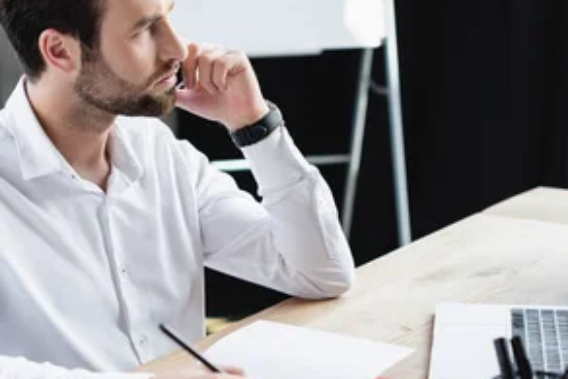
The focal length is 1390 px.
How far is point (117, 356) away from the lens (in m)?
1.93

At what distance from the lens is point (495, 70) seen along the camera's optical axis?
3.75m

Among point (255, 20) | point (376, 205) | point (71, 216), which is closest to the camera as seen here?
point (71, 216)

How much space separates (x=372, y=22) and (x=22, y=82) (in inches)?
66.1

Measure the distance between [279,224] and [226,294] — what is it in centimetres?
222

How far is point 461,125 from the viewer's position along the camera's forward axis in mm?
3849

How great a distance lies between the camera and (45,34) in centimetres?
189

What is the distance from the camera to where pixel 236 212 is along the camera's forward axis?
6.97 ft

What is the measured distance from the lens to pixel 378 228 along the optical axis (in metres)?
4.11

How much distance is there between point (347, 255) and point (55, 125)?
1.51 feet

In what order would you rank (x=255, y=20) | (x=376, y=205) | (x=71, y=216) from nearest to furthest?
(x=71, y=216) < (x=255, y=20) < (x=376, y=205)

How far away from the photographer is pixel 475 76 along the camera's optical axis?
3790mm

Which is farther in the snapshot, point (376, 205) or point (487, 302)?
point (376, 205)

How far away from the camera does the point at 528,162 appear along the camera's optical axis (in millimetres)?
3748

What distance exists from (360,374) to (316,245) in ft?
1.18

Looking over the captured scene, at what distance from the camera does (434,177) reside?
3.93 m

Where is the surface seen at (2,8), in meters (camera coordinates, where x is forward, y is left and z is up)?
(1.92, 0.39, 0.25)

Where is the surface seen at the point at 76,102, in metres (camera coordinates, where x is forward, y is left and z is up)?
(1.91, 0.29, 0.12)

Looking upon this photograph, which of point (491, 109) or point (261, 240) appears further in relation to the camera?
point (491, 109)

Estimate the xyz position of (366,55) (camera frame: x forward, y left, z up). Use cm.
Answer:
(369, -22, 36)

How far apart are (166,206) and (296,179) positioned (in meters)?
0.20

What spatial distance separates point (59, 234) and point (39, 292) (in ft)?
0.28
